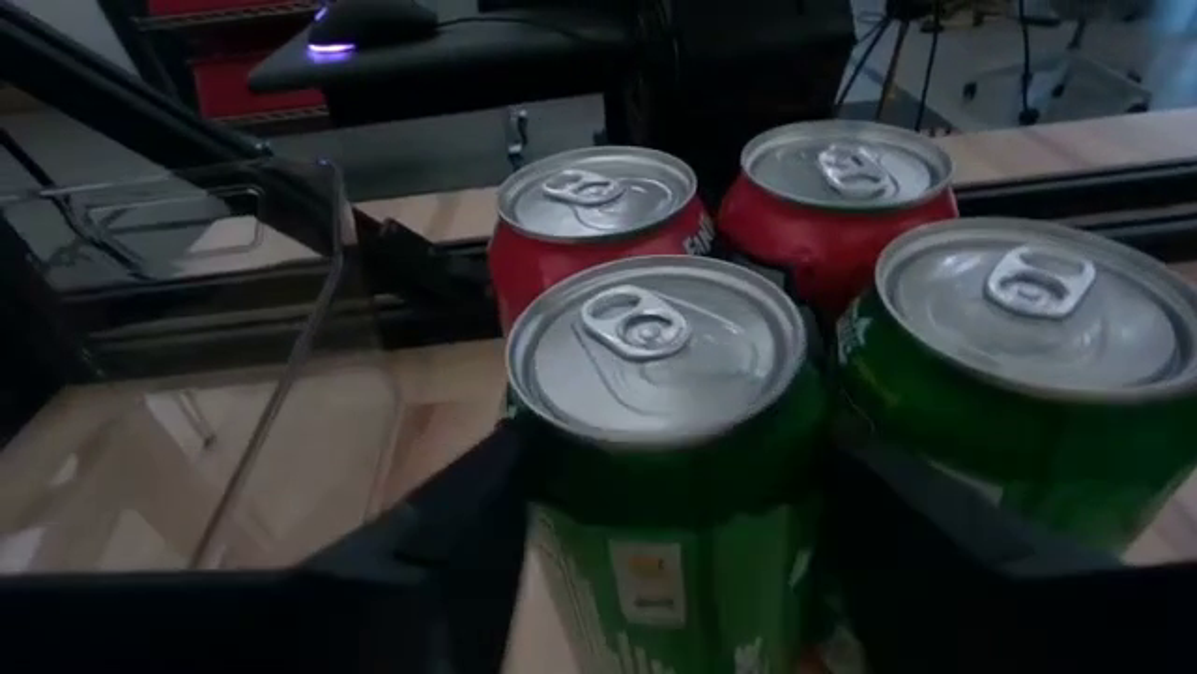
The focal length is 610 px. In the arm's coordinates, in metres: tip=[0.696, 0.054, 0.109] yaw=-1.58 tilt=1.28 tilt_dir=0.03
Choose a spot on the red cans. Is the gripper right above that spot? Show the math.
Red cans: at (590, 216)
Going straight down, the gripper lands at: (662, 443)
Gap right in the picture: about -0.012 m
Gap up in the picture: about 0.057 m
Picture right, in the arm's axes = (cos(yaw), sin(yaw)) = (cos(-1.58), sin(-1.58)) = (-0.009, -1.000)
Picture up, in the arm's axes = (-sin(yaw), cos(yaw)) = (1.000, -0.009)
Move = gap right * picture right + gap up * picture up = -0.012 * (-0.009, -1.000) + 0.057 * (1.000, -0.009) = (0.057, 0.011) m
Target = tip + move = (0.696, 0.054) + (0.057, 0.011) = (0.753, 0.065) m
Distance to move = sqrt(0.057^2 + 0.011^2) = 0.058 m
Lined up (within 0.02 m)? 0.058 >= 0.02, so no
